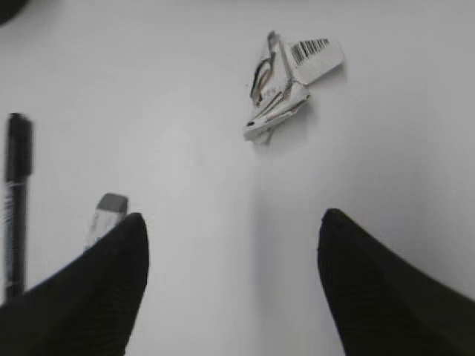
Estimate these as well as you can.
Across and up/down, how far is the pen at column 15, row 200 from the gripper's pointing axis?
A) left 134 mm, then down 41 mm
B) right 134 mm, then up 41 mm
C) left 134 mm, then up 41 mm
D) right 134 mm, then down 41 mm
A
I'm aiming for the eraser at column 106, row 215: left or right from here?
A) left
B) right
A
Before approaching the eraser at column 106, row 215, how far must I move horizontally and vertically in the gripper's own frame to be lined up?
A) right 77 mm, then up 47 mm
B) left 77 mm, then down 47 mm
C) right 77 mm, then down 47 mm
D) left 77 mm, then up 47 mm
B
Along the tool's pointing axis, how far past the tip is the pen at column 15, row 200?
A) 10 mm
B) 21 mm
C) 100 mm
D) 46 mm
C
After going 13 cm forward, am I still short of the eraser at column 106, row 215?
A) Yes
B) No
B
